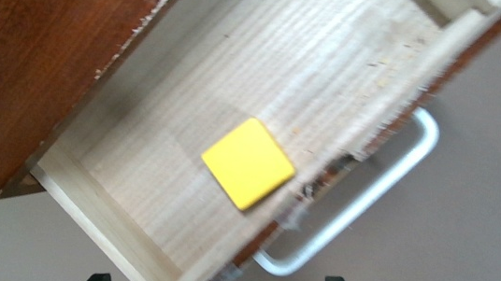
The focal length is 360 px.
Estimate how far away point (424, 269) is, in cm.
39.7
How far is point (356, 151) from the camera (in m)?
0.226
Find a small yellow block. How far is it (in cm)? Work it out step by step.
Location: (248, 161)
Edges: (228, 134), (269, 192)
Span in the image = sqrt((269 - 228)^2 + (192 - 134)^2) = 71 px
True span: about 5.0 cm
Depth = focal length * true span / span in the image = 360 * 5.0 / 71 = 25.4 cm
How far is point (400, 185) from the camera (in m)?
0.401
